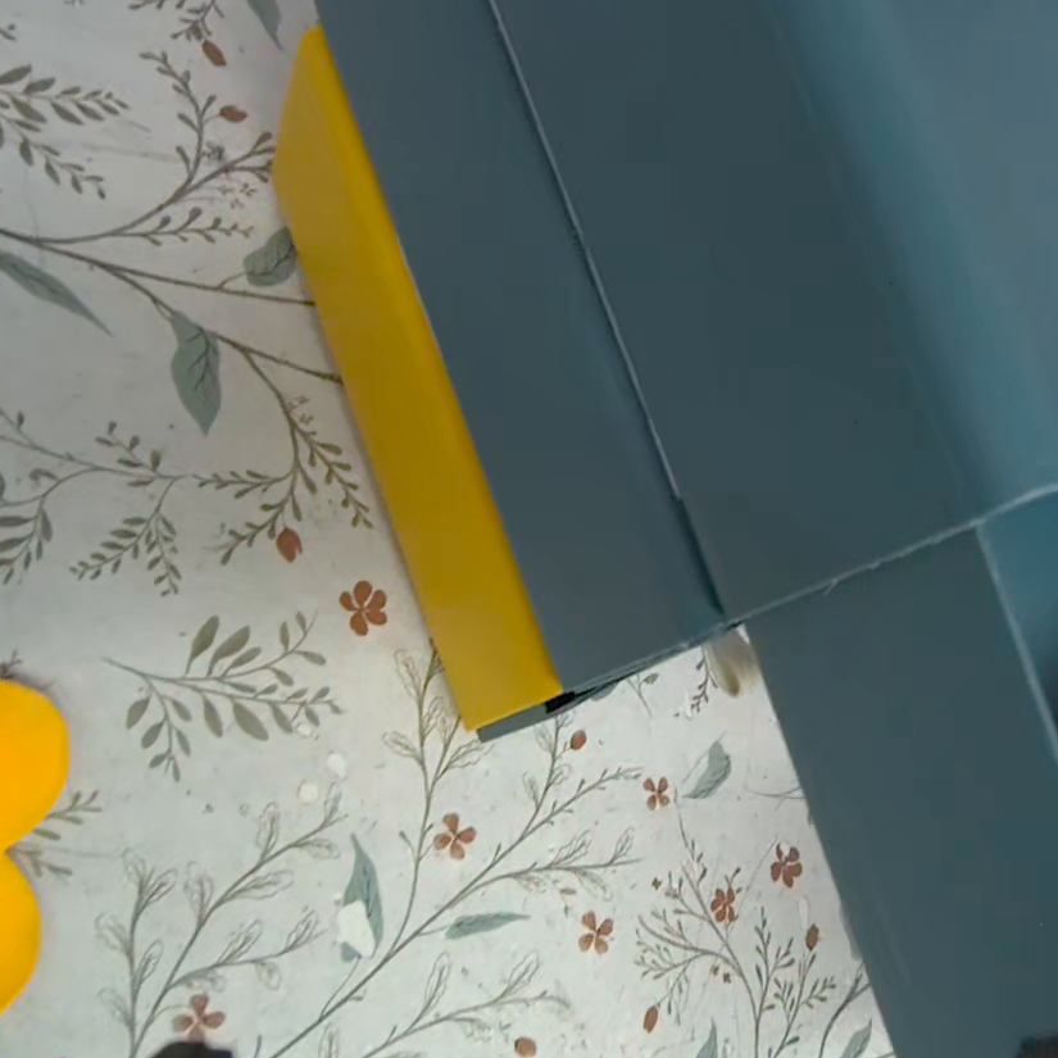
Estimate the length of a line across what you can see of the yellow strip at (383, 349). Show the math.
Real size ~ 19.4 cm
Edge pixels: (291, 92), (515, 714)
Apparent size = sqrt((515 - 291)**2 + (714 - 92)**2) = 661 px
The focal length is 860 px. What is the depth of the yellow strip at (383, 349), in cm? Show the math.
Depth = focal length * real size / apparent size = 860 * 19.4 / 661 = 25.2 cm
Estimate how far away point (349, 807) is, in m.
0.276
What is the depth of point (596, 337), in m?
0.183
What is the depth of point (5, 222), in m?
0.267
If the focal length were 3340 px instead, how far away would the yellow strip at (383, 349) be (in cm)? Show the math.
Depth = focal length * real size / apparent size = 3340 * 19.4 / 661 = 98.0 cm
